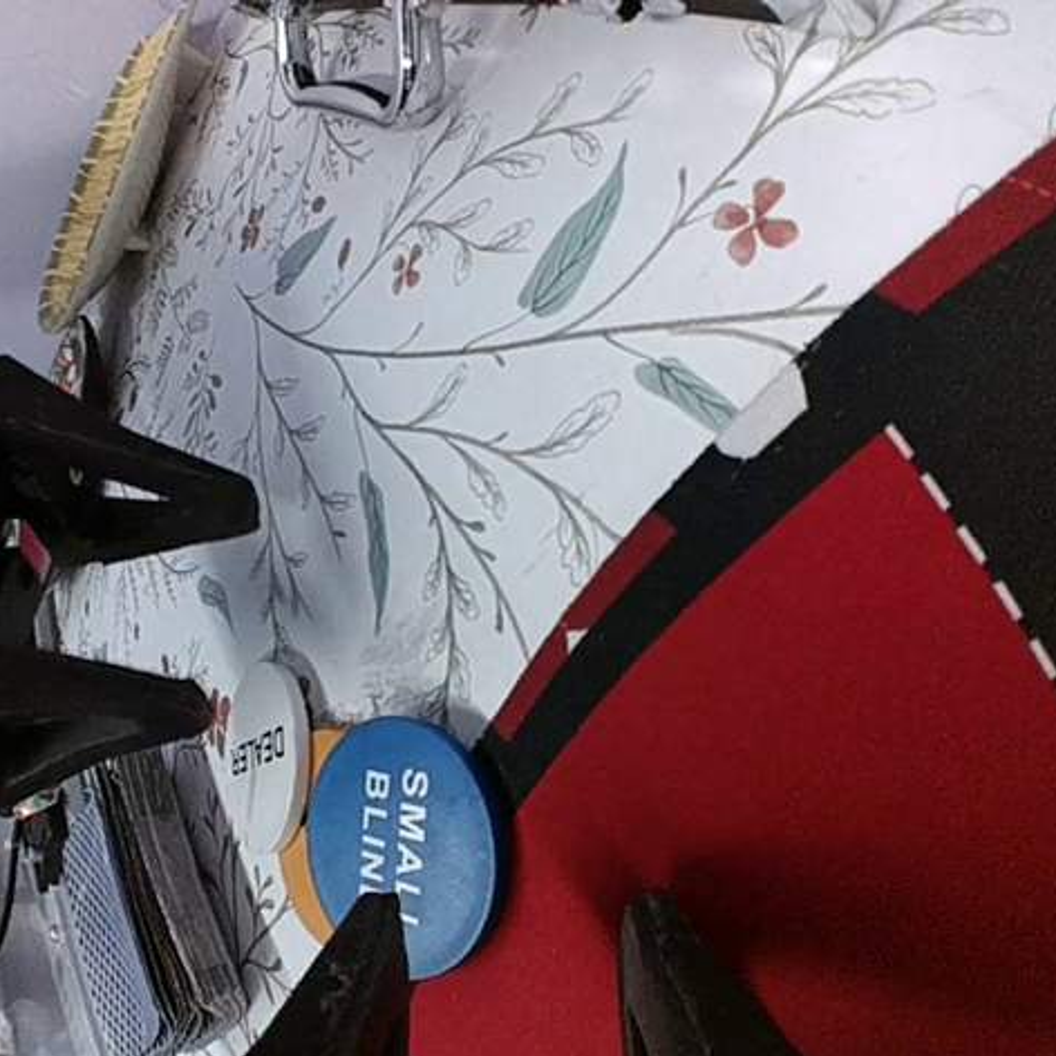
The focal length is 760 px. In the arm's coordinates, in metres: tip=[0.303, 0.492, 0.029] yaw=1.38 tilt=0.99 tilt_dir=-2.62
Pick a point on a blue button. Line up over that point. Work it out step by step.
Blue button: pixel (406, 817)
Going straight down, the gripper lands at: (585, 902)
Offset right in the image ≈ -0.034 m
Offset up in the image ≈ 0.012 m
Image right, in the arm's axes = (cos(yaw), sin(yaw)) = (cos(1.38), sin(1.38)) = (0.190, 0.982)
Image up, in the arm's axes = (-sin(yaw), cos(yaw)) = (-0.982, 0.190)
Move = offset right × image right + offset up × image up = -0.034 × (0.190, 0.982) + 0.012 × (-0.982, 0.190) = (-0.018, -0.031) m
Target = tip + move = (0.303, 0.492) + (-0.018, -0.031) = (0.285, 0.461) m
Length of the move = √((-0.018)² + (-0.031)²) = 0.036 m
Lined up to begin with (within 0.02 m)? 0.036 ≥ 0.02, so no
